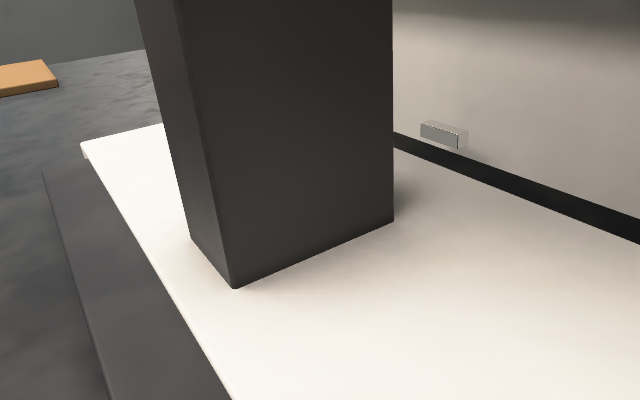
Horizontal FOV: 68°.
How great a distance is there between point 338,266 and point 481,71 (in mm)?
796

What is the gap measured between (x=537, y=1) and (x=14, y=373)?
82.3 cm

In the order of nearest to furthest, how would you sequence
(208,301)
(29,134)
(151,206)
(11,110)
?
(208,301), (151,206), (29,134), (11,110)

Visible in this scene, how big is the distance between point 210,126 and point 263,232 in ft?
0.151

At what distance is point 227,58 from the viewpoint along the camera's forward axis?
0.475ft

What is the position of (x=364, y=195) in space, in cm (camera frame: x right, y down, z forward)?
(1.9, -0.2, 19.7)

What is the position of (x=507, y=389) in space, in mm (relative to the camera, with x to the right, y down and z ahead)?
(51, 52, 129)

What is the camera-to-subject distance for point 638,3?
24.81 inches

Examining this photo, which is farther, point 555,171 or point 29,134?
point 555,171

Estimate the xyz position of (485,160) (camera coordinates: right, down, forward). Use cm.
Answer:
(32.8, -7.8, 93.5)

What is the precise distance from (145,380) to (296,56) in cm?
11.3

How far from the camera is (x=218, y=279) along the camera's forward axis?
18.4 cm

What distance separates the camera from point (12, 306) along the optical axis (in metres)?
0.216

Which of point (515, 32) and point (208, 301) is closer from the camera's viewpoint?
point (208, 301)

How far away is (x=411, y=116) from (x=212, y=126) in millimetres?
974

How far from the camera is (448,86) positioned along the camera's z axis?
37.66 inches

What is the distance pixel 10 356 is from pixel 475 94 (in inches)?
34.40

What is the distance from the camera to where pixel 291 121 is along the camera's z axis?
165 mm

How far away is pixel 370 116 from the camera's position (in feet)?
0.603

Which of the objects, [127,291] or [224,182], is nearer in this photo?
[224,182]

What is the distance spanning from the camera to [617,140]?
709 millimetres

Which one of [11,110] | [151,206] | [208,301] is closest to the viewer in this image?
[208,301]

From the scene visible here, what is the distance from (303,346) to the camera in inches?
5.87
